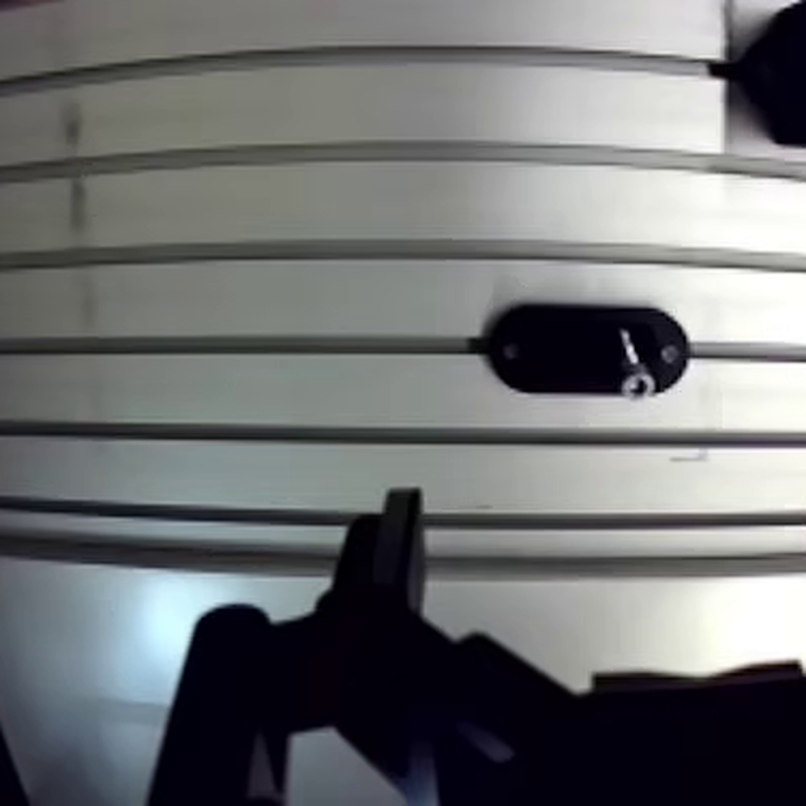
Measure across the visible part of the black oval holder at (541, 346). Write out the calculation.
True size ≈ 4.5 cm
Opposite edges: (582, 392), (585, 304)
Size in pixels = √((585 - 582)² + (392 - 304)²) = 88 px
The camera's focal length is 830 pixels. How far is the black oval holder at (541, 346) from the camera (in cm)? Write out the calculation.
Depth = focal length × true size / size in pixels = 830 × 4.5 / 88 = 42.4 cm
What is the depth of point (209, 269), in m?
0.413
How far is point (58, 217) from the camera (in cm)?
40.1
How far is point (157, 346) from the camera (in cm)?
42.9
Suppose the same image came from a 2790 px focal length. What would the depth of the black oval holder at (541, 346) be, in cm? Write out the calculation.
Depth = focal length × true size / size in pixels = 2790 × 4.5 / 88 = 142.7 cm
